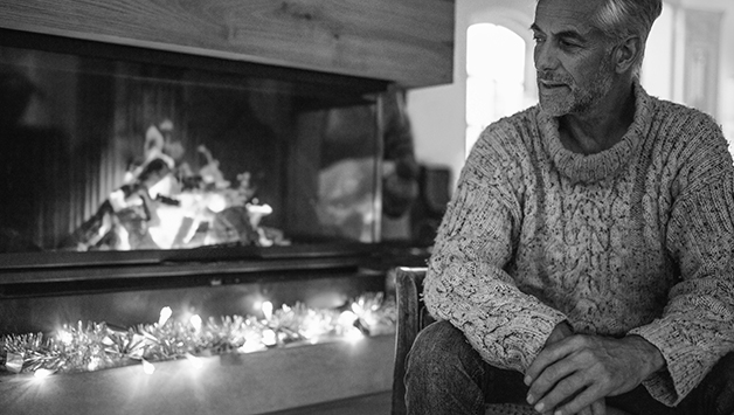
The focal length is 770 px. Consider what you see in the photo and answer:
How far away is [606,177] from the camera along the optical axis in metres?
1.46

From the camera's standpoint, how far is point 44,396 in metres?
1.86

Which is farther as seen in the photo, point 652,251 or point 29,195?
point 29,195

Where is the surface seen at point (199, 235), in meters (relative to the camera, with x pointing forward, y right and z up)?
(2.53, -0.55, -0.09)

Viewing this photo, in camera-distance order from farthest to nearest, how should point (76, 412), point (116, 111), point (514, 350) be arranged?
point (116, 111) > point (76, 412) > point (514, 350)

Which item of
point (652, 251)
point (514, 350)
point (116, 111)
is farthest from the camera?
point (116, 111)

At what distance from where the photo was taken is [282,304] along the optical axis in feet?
8.49

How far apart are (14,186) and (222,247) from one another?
26.4 inches

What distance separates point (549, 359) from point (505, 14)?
2.50 metres

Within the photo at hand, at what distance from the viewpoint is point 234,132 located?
8.57 ft

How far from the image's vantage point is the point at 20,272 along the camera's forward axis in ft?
6.95

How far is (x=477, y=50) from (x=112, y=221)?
6.58 ft

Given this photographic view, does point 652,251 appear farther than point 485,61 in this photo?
No

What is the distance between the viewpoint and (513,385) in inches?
55.4

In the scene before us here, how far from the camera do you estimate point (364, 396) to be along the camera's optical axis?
2.49 m

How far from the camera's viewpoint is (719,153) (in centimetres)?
143

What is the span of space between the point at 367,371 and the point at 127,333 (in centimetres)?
77

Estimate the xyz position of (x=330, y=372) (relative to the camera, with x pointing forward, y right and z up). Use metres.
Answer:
(2.37, -0.11, -0.51)

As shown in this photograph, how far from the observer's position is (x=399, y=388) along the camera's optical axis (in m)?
1.53

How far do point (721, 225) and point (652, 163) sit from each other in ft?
0.57

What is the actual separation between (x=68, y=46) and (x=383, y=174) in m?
1.25

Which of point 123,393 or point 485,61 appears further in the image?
point 485,61

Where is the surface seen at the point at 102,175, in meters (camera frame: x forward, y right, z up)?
(2.33, -0.81, 0.10)
